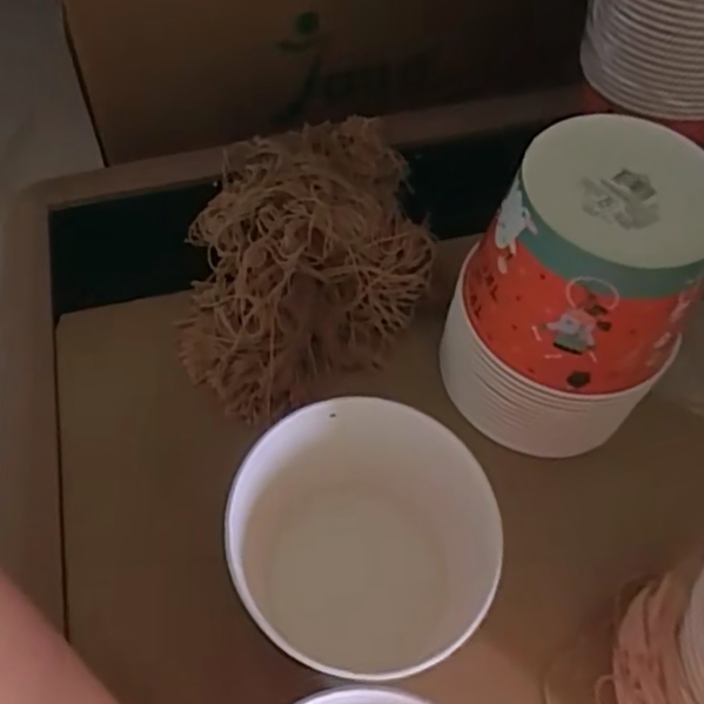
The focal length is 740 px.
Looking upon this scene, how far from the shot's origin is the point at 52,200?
0.760m

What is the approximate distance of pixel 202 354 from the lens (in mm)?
647

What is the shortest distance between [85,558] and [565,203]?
424 mm

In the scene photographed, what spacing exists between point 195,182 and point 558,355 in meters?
0.440

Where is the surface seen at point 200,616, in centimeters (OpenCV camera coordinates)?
(-10.8, 18.4, 53.9)

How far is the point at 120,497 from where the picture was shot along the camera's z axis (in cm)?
59.1

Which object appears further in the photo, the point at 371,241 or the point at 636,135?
the point at 371,241

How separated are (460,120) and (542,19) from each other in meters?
0.332

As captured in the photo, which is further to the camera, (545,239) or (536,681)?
(536,681)

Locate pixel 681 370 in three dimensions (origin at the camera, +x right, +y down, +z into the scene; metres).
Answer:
(0.276, 0.013, 0.653)

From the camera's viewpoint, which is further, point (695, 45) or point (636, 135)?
point (695, 45)

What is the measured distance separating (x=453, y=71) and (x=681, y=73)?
50.7 cm

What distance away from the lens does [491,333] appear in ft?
1.774

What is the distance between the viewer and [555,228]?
0.451 meters

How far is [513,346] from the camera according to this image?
0.531 m

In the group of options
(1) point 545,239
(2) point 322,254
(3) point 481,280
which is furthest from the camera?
(2) point 322,254

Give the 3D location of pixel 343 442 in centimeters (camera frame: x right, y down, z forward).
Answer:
(-0.7, 6.1, 52.6)

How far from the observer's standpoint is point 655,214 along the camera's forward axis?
46.4cm

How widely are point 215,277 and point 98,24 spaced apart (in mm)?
765

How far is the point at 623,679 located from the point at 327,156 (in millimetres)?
501

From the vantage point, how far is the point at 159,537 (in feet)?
1.899

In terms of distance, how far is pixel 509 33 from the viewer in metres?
1.040

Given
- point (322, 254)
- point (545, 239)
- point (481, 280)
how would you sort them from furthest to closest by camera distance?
point (322, 254) > point (481, 280) > point (545, 239)
